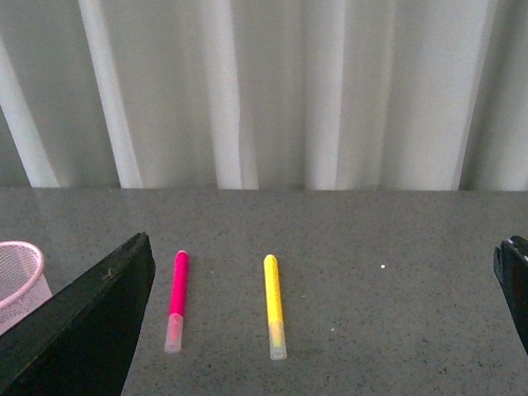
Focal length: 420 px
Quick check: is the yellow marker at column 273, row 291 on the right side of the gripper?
no
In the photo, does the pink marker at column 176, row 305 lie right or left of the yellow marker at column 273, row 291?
left
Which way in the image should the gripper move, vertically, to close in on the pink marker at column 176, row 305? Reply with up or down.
down
